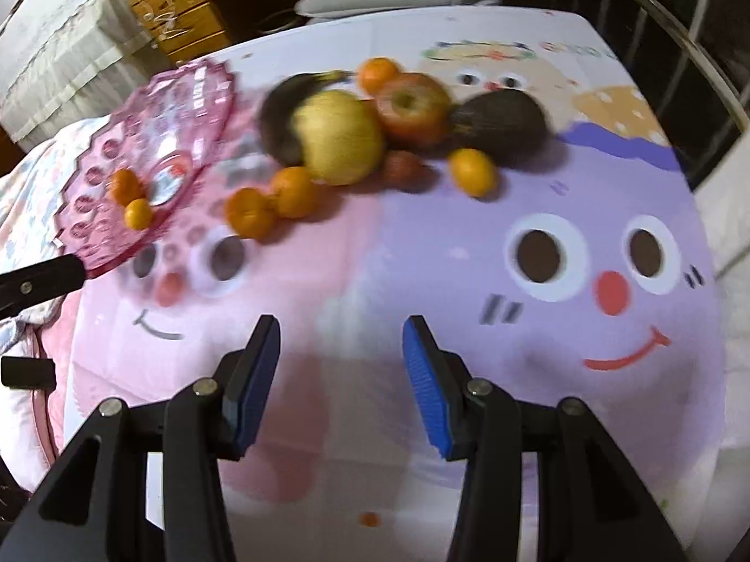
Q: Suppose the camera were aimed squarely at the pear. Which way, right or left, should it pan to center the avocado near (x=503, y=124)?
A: right
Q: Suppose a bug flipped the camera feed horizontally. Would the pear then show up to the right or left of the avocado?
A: right
